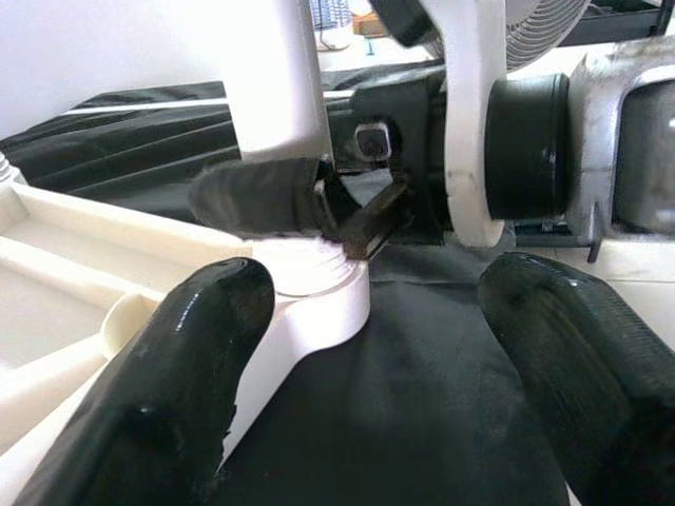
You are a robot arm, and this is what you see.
**Which is further into the scene, pixel (541,287) or pixel (225,15)?**
pixel (225,15)

**Which is further into the scene, pixel (561,196) or pixel (340,314)?**
pixel (340,314)

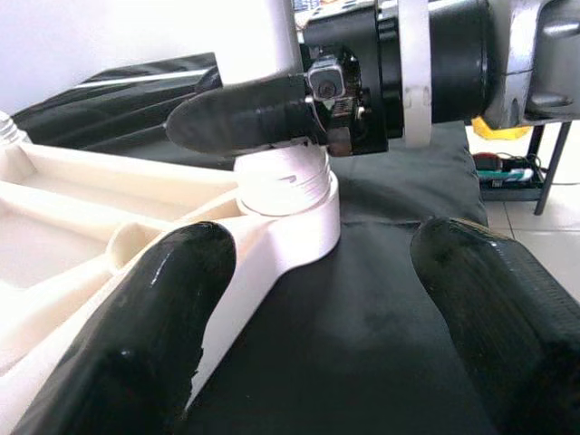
**Which is further into the scene, pixel (495,64) or the corner socket at pixel (290,218)?**
the corner socket at pixel (290,218)

**Which is further into the scene, pixel (257,89) or pixel (171,205)?**
pixel (171,205)

